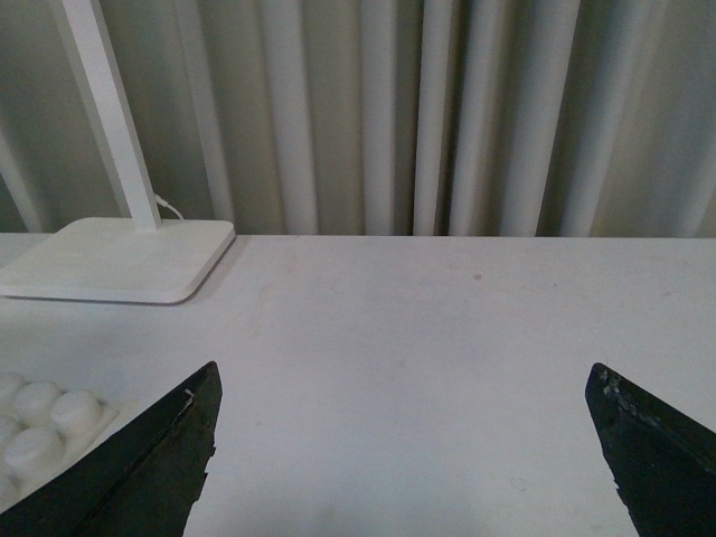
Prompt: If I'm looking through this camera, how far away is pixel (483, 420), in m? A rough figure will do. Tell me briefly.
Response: Approximately 0.30 m.

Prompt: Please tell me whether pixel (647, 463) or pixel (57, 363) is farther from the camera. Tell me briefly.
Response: pixel (57, 363)

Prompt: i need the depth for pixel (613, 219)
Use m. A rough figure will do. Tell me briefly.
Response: Somewhere near 0.56 m.

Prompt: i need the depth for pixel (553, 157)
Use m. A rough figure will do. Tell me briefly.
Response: 0.53 m, roughly.

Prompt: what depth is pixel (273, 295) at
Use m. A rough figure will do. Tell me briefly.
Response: 0.43 m from the camera.

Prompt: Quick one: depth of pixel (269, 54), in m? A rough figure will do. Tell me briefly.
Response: Approximately 0.47 m.

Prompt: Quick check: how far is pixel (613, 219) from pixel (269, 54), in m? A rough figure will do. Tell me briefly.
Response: I get 0.46 m.

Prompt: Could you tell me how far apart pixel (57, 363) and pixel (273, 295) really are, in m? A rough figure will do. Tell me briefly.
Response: Close to 0.18 m.

